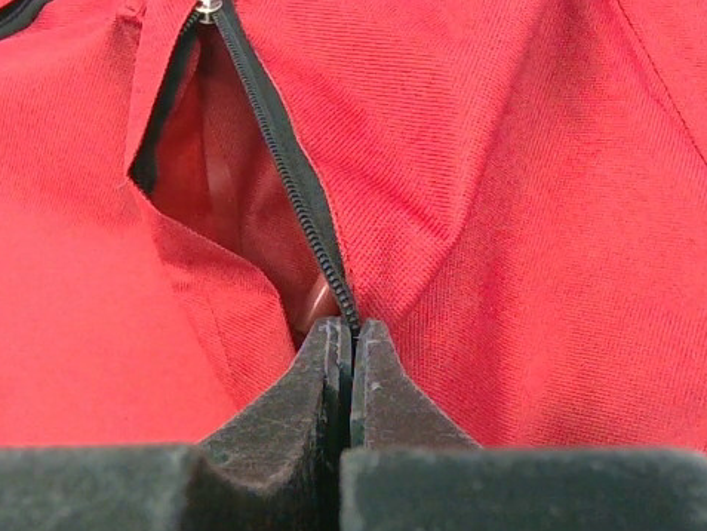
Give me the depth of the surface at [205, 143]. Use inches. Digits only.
9.1
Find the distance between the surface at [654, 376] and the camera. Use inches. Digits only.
7.7
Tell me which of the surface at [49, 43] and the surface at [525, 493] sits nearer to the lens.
surface at [525, 493]
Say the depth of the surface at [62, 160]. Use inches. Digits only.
9.7
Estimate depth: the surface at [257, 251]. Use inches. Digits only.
9.5
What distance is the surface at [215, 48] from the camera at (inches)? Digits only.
8.5
